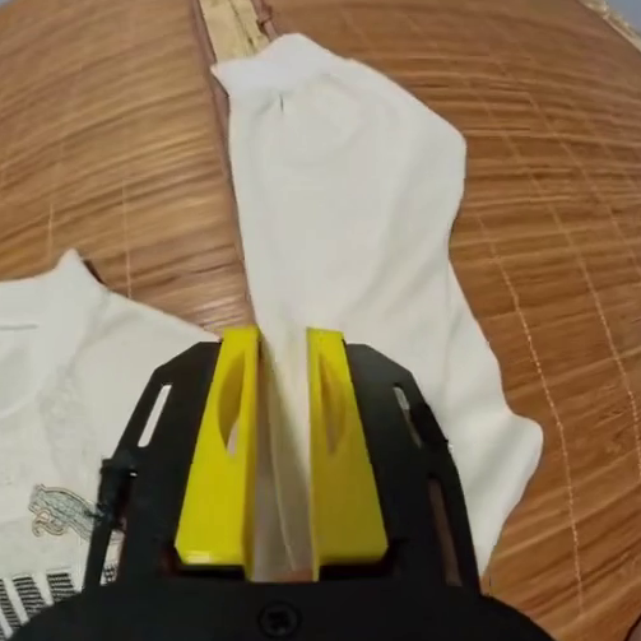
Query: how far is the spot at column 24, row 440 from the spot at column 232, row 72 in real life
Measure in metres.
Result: 0.332 m
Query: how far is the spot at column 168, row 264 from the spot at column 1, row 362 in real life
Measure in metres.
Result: 0.139 m
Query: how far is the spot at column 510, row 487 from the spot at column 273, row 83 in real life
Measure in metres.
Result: 0.331 m
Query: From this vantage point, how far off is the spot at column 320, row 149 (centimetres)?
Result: 23.3 cm
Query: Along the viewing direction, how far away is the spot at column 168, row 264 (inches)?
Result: 8.1 in
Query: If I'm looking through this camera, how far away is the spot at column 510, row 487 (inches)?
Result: 6.2 in
